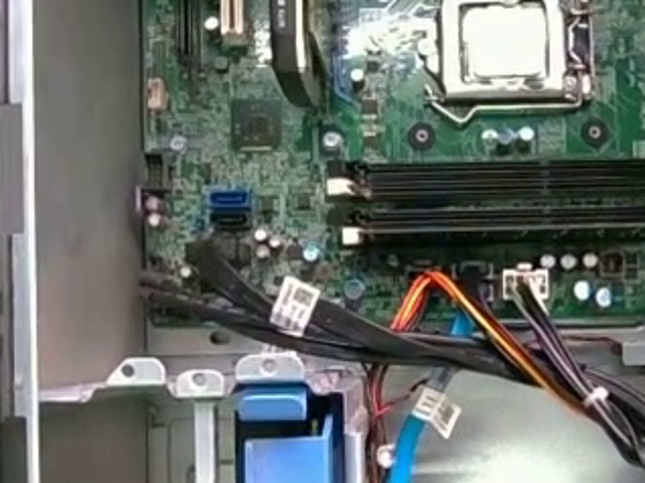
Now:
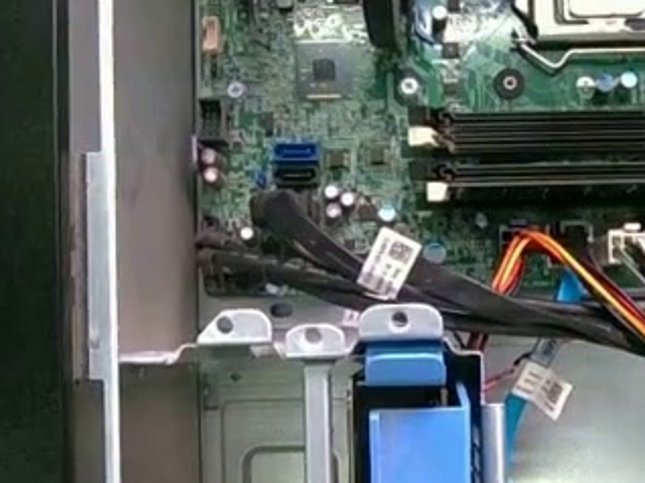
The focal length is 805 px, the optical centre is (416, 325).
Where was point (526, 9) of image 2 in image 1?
[436, 70]
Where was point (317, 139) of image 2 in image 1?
[250, 186]
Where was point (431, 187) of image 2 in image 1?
[346, 232]
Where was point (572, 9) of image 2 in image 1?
[477, 70]
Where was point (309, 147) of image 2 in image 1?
[241, 194]
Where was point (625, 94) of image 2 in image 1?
[525, 145]
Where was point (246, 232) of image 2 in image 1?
[185, 270]
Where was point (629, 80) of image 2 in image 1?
[527, 133]
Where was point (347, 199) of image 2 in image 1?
[275, 241]
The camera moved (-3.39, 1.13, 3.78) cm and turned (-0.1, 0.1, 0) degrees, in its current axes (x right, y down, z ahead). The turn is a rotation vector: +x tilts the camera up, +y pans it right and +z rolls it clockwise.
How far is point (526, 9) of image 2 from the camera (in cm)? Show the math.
Same point in image 1: (436, 70)
Lens distortion: small
Corrected for the turn = (436, 70) rotated by (0.1, -0.1, 0) degrees = (435, 68)
Disparity in x = 435 − 526 = -91 px
Pixels from centre = 435 − 416 = 19 px
Depth = (focal length × move right − pixels from centre × move ahead) ÷ disparity = (805 × (-3.39) − 19 × 3.78) ÷ (-91) = (-2728.95 − 71.82) ÷ (-91) = -2800.77 ÷ (-91) = 30.8 cm
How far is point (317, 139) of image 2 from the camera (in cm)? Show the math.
Same point in image 1: (250, 186)
Lens distortion: small
Corrected for the turn = (250, 186) rotated by (0.1, -0.1, 0) degrees = (248, 185)
Disparity in x = 248 − 317 = -69 px
Pixels from centre = 248 − 416 = -168 px
Depth = (focal length × move right − pixels from centre × move ahead) ÷ disparity = (805 × (-3.39) − (-168) × 3.78) ÷ (-69) = (-2728.95 − (-635.04)) ÷ (-69) = -2093.91 ÷ (-69) = 30.3 cm
